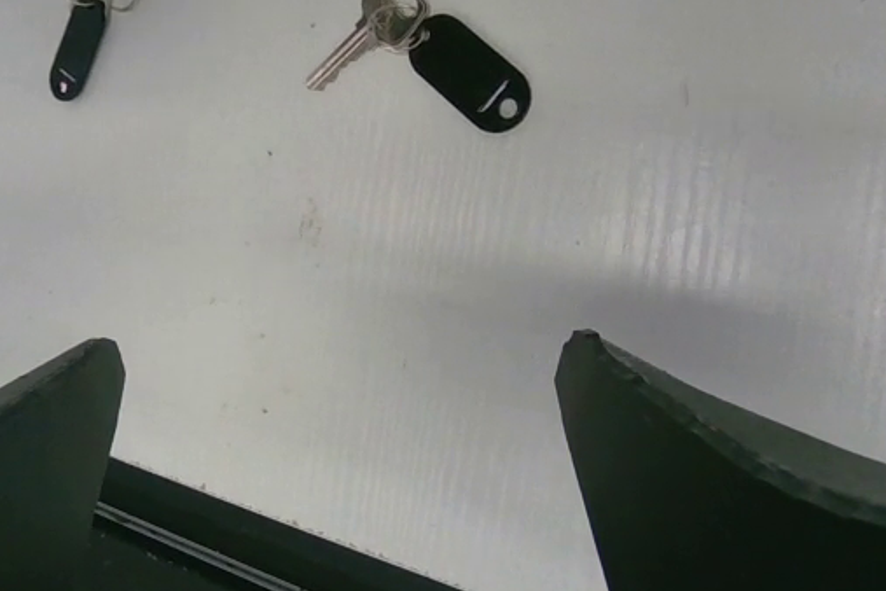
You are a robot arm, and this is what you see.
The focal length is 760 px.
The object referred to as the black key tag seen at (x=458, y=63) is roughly 4.4 cm long.
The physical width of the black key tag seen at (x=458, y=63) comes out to 2.1 cm.
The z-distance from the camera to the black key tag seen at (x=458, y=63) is 24.6 cm.
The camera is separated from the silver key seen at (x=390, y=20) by 25.9 cm.
